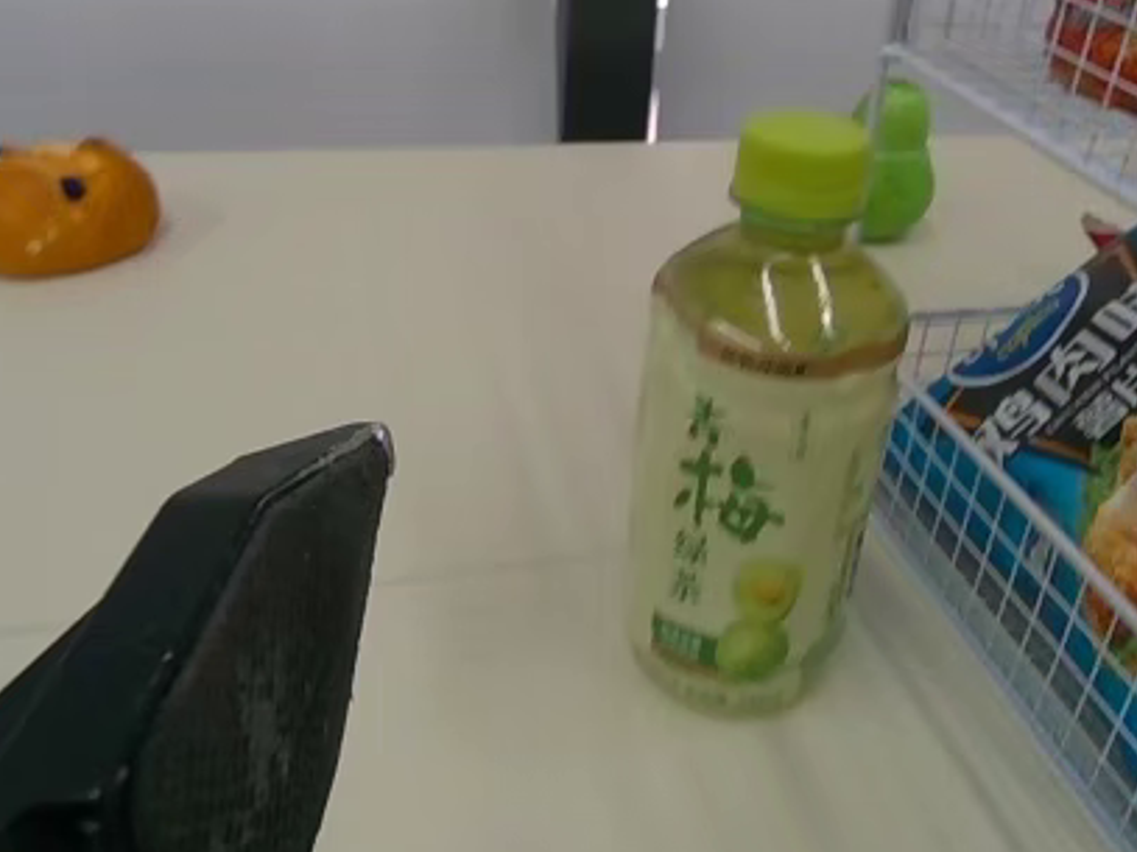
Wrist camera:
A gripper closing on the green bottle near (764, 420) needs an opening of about 0.062 m.
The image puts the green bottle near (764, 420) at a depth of 0.250 m.
